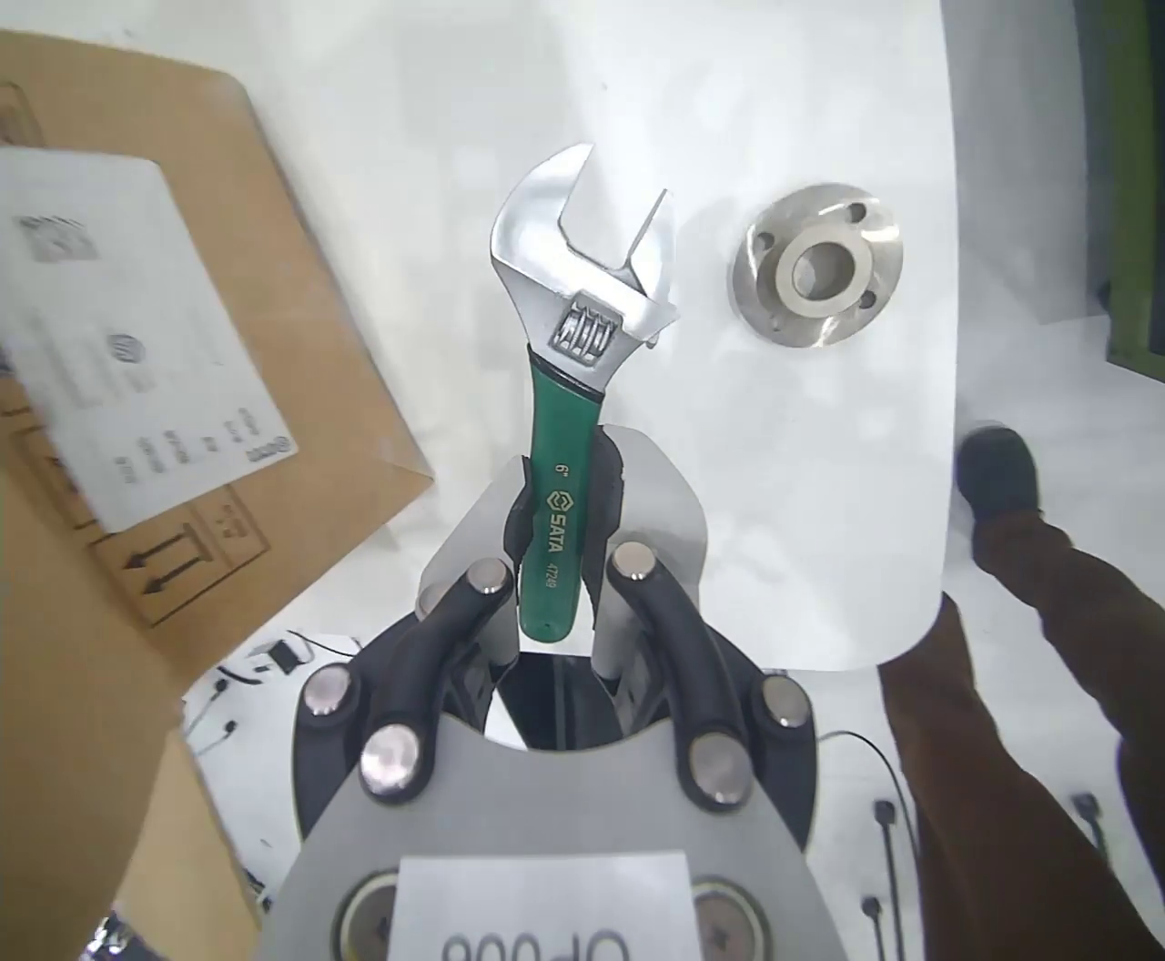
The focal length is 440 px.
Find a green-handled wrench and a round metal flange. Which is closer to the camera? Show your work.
Green-handled wrench: pixel (584, 315), depth ≈ 10.4 cm
Round metal flange: pixel (819, 261), depth ≈ 14.3 cm
Compare the depths: 10.4 < 14.3
Closer to the camera: green-handled wrench
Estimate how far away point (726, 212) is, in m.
0.16
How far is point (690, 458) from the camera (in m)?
0.21
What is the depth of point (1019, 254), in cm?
55.0
